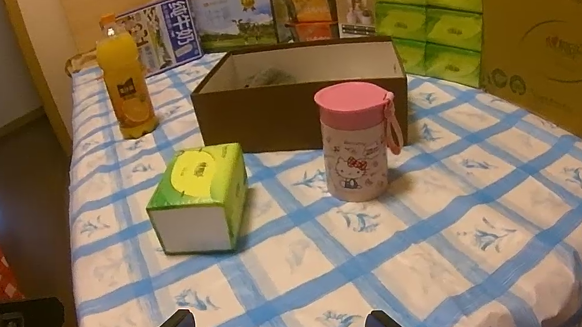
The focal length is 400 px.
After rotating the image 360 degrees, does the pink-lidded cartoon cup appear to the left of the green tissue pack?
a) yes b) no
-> b
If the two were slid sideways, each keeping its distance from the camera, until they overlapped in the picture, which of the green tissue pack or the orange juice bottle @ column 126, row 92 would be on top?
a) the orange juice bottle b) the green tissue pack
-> b
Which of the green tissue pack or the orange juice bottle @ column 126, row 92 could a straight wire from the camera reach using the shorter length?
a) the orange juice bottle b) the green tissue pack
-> b
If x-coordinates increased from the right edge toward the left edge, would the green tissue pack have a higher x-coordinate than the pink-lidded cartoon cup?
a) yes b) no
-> a
